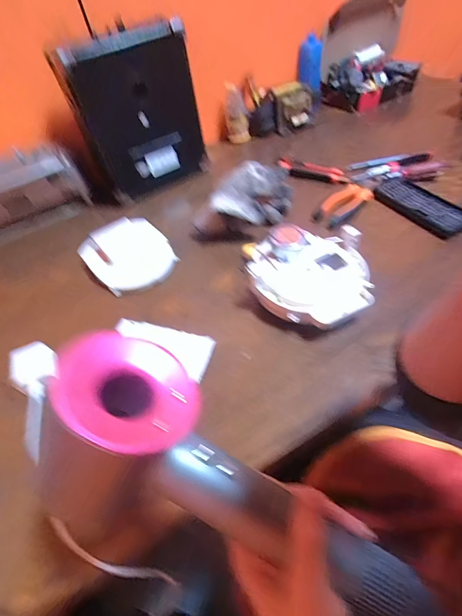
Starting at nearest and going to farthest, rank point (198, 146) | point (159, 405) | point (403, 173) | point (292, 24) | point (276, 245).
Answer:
point (159, 405) < point (276, 245) < point (403, 173) < point (198, 146) < point (292, 24)

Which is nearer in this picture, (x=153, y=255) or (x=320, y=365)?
(x=320, y=365)

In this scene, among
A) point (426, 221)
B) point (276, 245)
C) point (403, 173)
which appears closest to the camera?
point (276, 245)

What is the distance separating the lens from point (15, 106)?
58.1 centimetres

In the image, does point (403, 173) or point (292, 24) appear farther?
point (292, 24)

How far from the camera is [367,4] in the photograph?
0.66m

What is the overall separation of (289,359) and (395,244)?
25.1 cm

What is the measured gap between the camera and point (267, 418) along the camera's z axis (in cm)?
33.4

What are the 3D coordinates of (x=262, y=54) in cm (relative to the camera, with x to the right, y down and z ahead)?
(10.9, -88.5, 111.7)

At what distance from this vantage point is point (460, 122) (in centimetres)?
63.9

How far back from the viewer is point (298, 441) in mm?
316

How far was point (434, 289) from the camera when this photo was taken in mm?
403

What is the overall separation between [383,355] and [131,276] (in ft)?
1.19

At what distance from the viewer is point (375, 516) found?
1.204 ft

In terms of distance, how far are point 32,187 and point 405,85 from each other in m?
0.79

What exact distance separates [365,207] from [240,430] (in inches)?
15.96

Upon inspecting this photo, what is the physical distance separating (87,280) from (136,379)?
36.4cm

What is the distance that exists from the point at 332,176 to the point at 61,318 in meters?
0.52

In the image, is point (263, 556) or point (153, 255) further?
point (153, 255)

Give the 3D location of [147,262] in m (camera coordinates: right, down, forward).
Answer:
(-0.130, -0.070, 0.499)

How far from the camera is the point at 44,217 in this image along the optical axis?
646mm

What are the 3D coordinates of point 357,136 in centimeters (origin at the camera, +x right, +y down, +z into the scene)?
(28.7, -39.0, 72.8)

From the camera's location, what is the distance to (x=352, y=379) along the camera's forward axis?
13.76 inches
